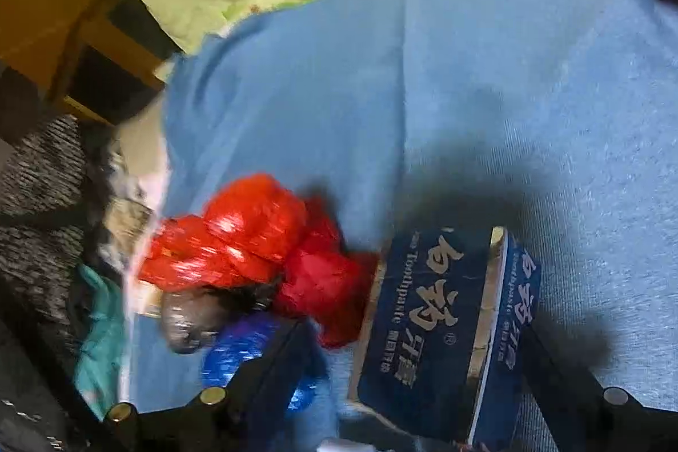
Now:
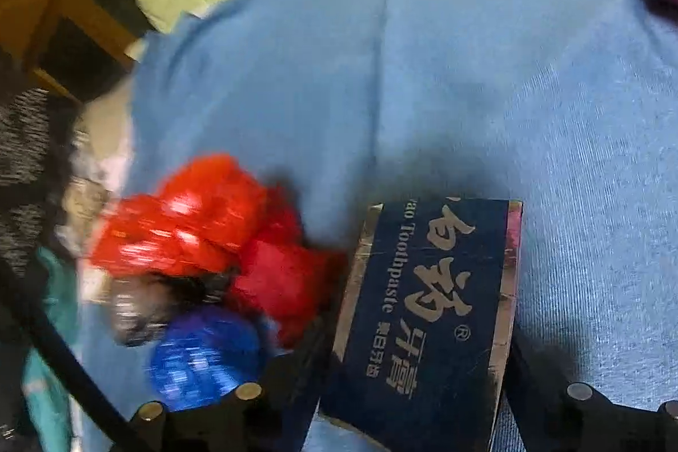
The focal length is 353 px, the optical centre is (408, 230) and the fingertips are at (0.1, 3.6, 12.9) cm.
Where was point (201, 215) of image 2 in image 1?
[244, 232]
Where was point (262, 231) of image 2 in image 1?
[303, 242]
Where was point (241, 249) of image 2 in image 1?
[285, 259]
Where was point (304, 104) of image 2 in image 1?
[333, 117]
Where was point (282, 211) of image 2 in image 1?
[321, 221]
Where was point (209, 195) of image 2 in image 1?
[251, 213]
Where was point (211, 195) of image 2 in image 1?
[252, 213]
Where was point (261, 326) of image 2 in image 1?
[307, 328]
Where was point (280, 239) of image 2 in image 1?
[321, 248]
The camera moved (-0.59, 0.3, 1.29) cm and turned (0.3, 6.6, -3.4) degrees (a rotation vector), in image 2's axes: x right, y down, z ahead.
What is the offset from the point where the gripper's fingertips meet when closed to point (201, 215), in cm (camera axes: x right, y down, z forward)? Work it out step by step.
In image 1: (244, 232)
Lens distortion: too large to triangulate
Estimated depth ≈ 13.9 cm
Right of the camera ≈ -9.4 cm
Down from the camera ≈ -0.7 cm
Offset = (right, down, depth) − fingertips = (-9.4, -0.7, 13.9) − (0.1, 3.6, 12.9) = (-9.5, -4.3, 1.0) cm
If I closed now, would that point be between the fingertips? no
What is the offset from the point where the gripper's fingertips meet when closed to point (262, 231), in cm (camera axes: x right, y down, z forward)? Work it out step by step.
In image 1: (303, 242)
Lens distortion: small
Without the rotation = (303, 242) rotated by (-0.3, -6.6, 3.4) degrees = (256, 237)
Parallax in x = 256 − 262 = -6 px, too small to triangulate
Estimated depth ≈ 16.8 cm
Right of the camera ≈ -7.4 cm
Down from the camera ≈ 0.1 cm
Offset = (right, down, depth) − fingertips = (-7.4, 0.1, 16.8) − (0.1, 3.6, 12.9) = (-7.5, -3.5, 3.9) cm
If I closed now, would that point be between the fingertips? no
